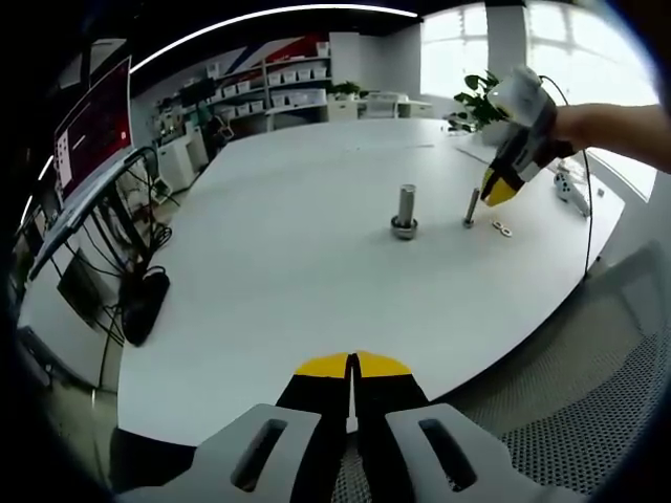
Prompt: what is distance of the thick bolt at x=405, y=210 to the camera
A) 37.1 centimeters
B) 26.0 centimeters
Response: B

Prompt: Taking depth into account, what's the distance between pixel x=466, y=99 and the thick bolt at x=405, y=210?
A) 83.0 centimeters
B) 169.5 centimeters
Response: A

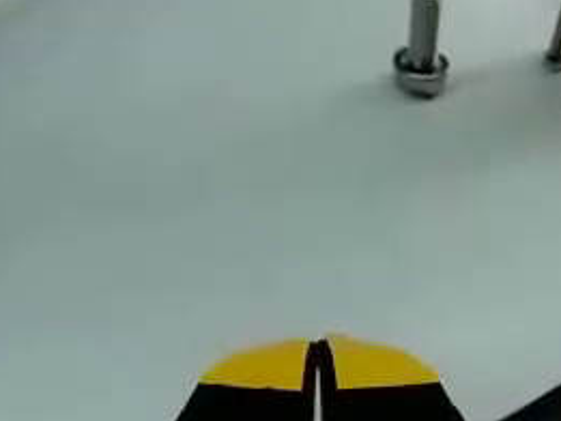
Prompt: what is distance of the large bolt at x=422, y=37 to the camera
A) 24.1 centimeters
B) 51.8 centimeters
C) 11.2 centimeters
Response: A

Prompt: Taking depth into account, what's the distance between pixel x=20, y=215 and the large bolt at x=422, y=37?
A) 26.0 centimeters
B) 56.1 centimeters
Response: A

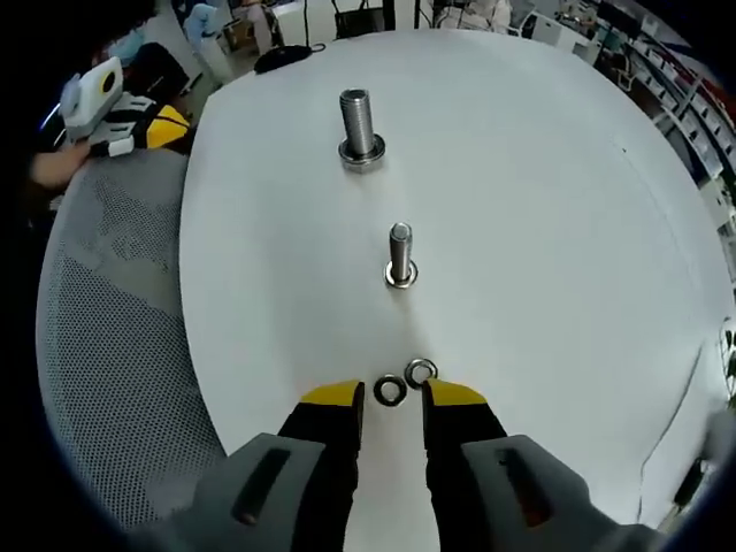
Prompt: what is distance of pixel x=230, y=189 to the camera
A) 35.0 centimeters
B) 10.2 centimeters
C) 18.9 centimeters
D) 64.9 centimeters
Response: C

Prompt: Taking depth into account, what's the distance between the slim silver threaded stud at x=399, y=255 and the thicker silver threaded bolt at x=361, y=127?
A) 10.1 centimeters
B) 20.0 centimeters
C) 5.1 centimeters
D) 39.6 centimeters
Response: A

